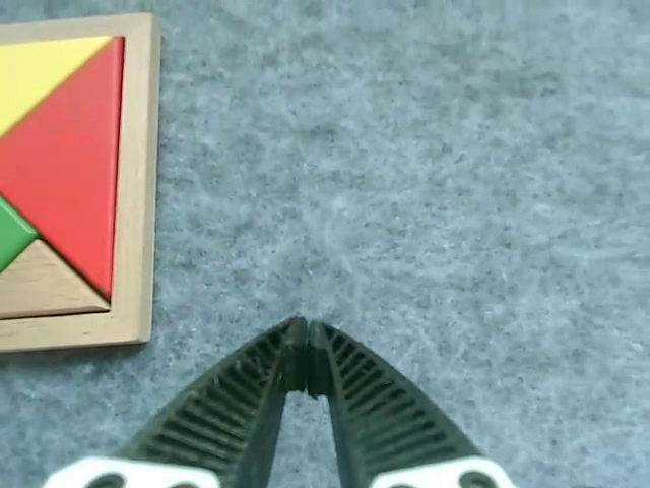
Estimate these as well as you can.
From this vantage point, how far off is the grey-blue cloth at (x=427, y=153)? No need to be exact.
Around 16 cm.
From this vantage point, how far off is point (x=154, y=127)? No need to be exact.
Around 16 cm.
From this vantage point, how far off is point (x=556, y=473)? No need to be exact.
Around 13 cm.
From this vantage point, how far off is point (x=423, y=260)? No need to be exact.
Around 15 cm.
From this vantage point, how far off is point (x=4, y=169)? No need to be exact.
Around 15 cm.
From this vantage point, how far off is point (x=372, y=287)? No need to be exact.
Around 15 cm.
